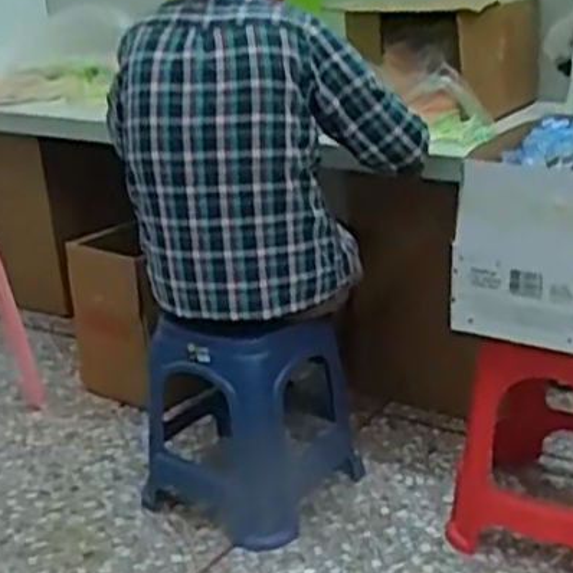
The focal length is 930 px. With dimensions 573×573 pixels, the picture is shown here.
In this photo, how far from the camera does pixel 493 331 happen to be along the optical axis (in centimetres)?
149.3

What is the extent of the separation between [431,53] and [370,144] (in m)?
0.505

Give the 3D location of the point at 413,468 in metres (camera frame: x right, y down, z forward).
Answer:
(0.280, 0.401, 2.027)

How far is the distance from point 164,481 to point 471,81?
1054 mm

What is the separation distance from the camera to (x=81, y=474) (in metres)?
2.056

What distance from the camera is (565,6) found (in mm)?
2123

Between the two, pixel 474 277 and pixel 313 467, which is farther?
pixel 313 467

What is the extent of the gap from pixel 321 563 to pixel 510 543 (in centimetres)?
36.6

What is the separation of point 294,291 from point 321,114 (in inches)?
12.25

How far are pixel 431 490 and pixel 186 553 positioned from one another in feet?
1.749

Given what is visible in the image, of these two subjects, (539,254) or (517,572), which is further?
(517,572)

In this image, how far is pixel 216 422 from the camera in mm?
2064

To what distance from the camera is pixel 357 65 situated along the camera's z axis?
63.26 inches

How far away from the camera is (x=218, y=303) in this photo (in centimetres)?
162.6

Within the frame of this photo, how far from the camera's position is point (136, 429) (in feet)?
7.187

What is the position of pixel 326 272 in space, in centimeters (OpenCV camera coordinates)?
(7.2, -2.5, 169.8)

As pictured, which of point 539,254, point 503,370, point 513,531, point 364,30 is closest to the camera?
point 539,254

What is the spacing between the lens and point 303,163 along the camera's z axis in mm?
1602

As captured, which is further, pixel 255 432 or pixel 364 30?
pixel 364 30

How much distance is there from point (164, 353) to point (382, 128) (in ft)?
1.930

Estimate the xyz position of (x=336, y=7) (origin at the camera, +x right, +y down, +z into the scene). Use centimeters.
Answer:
(11.7, -65.0, 220.1)

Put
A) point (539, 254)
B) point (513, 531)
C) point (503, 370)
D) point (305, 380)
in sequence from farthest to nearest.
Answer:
point (305, 380), point (513, 531), point (503, 370), point (539, 254)

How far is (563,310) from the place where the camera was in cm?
140.1
